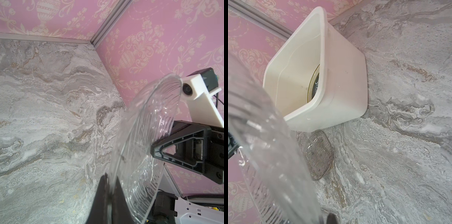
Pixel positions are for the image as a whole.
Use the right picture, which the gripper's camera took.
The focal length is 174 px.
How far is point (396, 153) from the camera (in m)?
0.379
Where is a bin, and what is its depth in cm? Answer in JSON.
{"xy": [342, 63], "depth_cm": 40.0}
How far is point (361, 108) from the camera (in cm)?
44.4
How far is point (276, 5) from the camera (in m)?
0.682
